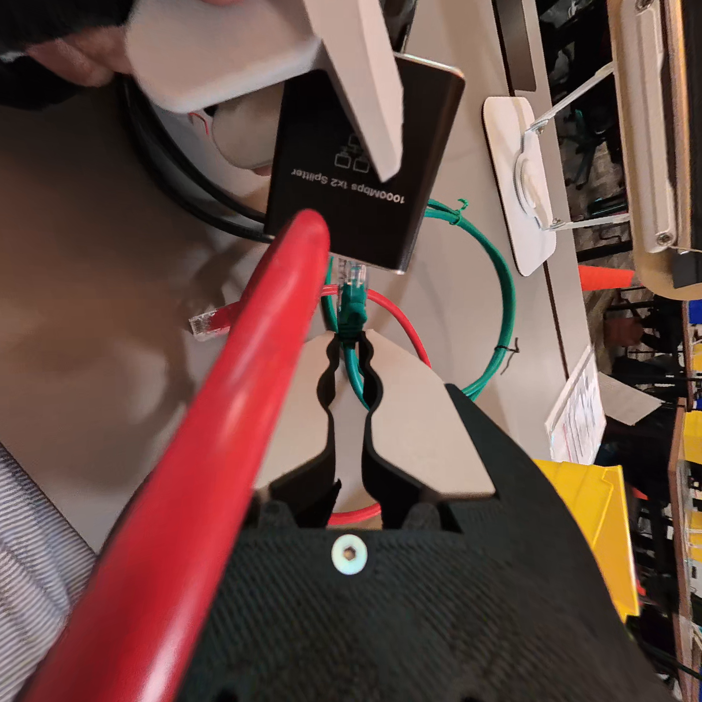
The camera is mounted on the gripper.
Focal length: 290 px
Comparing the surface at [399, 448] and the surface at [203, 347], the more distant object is the surface at [203, 347].
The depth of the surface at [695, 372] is 3.317 m.
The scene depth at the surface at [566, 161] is 2.750 m.
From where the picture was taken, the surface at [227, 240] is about 0.168 m away.
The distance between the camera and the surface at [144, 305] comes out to 0.143 m.
